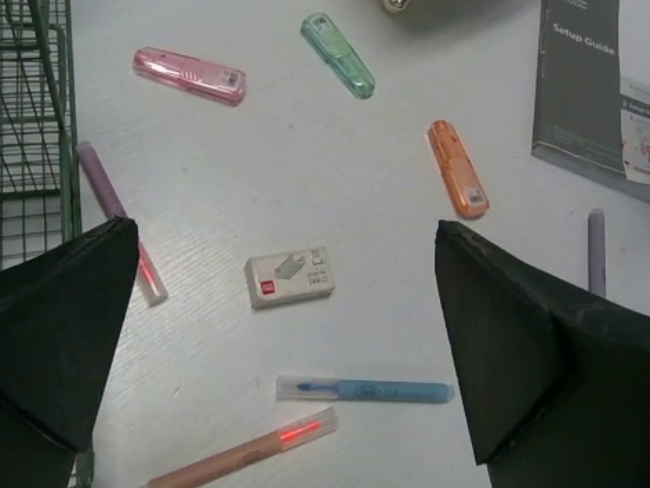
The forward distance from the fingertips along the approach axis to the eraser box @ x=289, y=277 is 9.0 centimetres.
